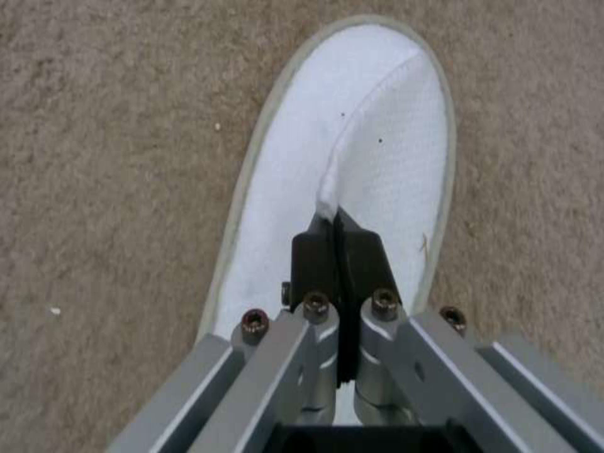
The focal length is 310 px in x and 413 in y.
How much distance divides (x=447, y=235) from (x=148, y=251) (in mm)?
157

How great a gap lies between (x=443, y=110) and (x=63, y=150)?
211mm

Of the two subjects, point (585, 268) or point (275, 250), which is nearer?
point (275, 250)

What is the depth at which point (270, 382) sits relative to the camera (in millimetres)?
67

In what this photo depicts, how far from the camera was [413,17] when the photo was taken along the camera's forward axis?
20.2cm

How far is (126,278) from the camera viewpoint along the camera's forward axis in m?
0.143

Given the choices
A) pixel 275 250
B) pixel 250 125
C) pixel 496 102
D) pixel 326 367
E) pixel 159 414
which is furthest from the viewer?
pixel 496 102

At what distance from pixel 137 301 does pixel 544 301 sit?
211mm

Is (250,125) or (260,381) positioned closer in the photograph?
(260,381)

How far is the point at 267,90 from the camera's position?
0.176 metres

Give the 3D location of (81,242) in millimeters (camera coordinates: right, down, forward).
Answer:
(-108, 6, 145)

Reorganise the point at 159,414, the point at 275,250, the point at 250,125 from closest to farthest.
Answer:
the point at 159,414 → the point at 275,250 → the point at 250,125

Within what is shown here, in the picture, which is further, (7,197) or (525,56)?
(525,56)

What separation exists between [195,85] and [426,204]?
5.51 inches

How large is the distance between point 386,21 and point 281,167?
0.363ft

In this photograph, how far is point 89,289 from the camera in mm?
140

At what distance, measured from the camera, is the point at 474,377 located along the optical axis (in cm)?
6.4

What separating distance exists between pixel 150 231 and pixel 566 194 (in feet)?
0.785

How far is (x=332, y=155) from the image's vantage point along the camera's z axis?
0.147 metres

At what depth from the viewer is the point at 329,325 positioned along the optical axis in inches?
3.50

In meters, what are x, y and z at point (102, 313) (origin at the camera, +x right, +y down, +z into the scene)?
(-0.093, 0.030, 0.138)

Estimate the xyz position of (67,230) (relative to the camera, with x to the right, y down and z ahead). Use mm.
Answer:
(-115, 1, 145)

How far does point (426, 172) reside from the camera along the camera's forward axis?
16.9 cm
